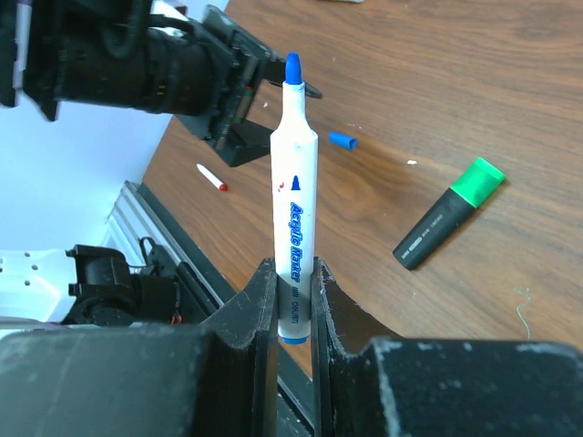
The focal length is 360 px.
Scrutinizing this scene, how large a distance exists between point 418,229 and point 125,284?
327mm

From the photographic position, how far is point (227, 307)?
0.09 metres

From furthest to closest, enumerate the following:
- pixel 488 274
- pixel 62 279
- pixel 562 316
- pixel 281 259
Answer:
1. pixel 62 279
2. pixel 488 274
3. pixel 562 316
4. pixel 281 259

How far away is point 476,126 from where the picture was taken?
0.984ft

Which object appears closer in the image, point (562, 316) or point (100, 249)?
point (562, 316)

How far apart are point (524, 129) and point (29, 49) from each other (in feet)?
1.11

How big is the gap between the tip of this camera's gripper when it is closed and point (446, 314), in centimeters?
18.8

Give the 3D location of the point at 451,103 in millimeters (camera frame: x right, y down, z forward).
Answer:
(137, -108, 318)

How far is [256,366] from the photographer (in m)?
0.06

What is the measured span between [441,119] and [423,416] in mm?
333

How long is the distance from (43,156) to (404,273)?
59.3 cm

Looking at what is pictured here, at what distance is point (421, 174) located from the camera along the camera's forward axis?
0.32 m

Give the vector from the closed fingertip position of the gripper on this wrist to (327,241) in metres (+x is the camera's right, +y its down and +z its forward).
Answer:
(0.031, 0.000, 0.221)

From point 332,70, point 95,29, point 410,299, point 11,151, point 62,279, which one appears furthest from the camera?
point 11,151

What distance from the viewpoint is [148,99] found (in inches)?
9.88

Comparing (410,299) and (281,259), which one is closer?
(281,259)

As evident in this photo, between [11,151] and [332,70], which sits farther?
[11,151]

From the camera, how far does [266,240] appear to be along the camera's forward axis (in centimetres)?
42.4

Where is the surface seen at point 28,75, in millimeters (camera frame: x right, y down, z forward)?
(-161, -89, 211)

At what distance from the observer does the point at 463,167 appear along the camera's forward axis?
0.30 metres

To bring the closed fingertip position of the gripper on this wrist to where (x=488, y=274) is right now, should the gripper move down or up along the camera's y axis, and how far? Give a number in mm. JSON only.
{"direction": "down", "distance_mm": 21}

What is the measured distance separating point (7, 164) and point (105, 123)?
15.7 centimetres

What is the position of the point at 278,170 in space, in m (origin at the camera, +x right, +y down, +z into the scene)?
(-0.006, -0.015, 0.100)

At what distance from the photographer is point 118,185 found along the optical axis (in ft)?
2.23

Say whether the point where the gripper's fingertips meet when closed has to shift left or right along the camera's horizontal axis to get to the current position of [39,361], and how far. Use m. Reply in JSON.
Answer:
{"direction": "left", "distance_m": 0.022}

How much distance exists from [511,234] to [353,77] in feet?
0.77

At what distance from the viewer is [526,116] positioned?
27.8 cm
